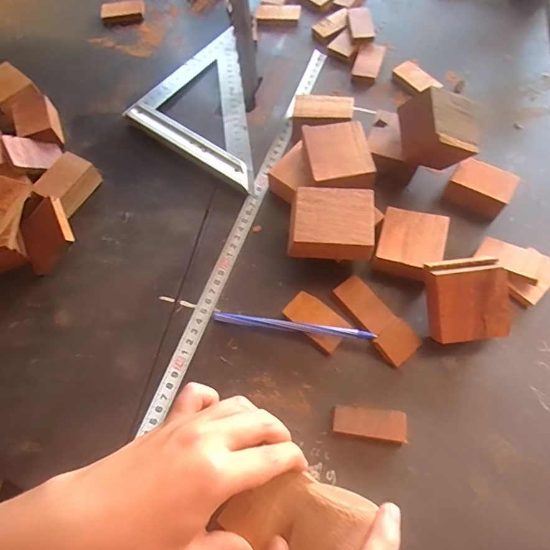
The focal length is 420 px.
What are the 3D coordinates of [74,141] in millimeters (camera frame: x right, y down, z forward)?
(-223, -149, 467)

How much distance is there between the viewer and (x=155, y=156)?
451mm

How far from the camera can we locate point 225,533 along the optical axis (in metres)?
0.269

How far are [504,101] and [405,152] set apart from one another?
0.559 feet

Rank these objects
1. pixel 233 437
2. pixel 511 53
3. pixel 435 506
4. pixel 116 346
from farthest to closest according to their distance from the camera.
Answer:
pixel 511 53, pixel 116 346, pixel 435 506, pixel 233 437

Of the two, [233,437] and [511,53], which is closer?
[233,437]

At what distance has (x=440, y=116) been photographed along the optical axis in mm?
363

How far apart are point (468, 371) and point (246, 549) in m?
0.214

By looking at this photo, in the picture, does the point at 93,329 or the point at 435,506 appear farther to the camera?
the point at 93,329

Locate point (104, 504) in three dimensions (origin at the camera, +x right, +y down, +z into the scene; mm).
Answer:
(-96, 128, 235)

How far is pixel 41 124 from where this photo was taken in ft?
1.481

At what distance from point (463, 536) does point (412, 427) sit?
77mm

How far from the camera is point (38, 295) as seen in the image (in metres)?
0.395

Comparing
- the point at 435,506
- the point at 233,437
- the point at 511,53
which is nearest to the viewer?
the point at 233,437

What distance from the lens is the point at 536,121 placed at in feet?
1.469

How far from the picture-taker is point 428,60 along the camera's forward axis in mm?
496

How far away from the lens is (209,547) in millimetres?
256

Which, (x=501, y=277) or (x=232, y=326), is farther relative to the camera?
(x=232, y=326)

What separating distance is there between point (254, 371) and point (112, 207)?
0.744ft

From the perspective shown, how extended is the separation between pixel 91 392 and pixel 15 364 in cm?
7.6

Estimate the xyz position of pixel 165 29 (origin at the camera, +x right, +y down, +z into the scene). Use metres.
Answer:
(-0.140, -0.314, 0.538)

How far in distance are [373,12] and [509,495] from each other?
1.786ft

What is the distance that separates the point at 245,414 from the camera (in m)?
0.283
